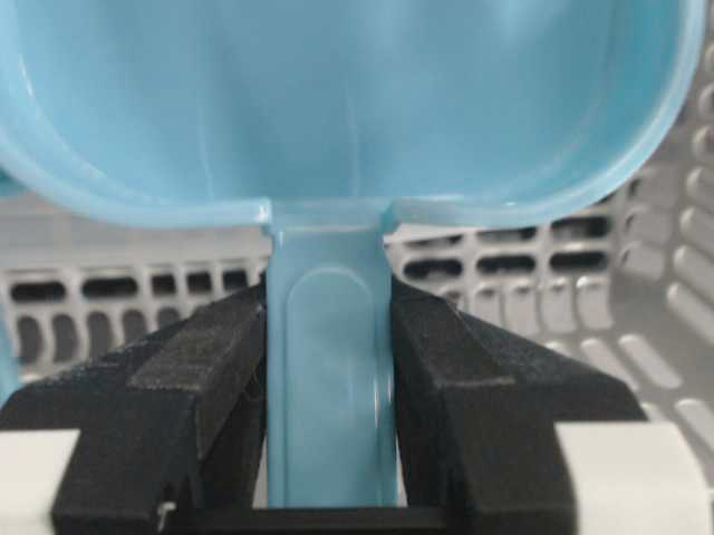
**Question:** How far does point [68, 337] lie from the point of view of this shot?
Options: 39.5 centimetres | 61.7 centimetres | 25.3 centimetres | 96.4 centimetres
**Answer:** 25.3 centimetres

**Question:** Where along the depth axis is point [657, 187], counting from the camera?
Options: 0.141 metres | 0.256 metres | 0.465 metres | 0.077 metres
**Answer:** 0.256 metres

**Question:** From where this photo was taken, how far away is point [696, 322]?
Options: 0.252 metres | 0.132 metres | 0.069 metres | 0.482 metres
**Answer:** 0.252 metres

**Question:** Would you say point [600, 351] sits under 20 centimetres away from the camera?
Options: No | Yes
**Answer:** No

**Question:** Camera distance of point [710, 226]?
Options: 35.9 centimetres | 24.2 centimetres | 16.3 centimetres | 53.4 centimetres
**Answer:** 24.2 centimetres

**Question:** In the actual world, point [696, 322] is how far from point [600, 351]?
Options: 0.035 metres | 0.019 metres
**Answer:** 0.035 metres

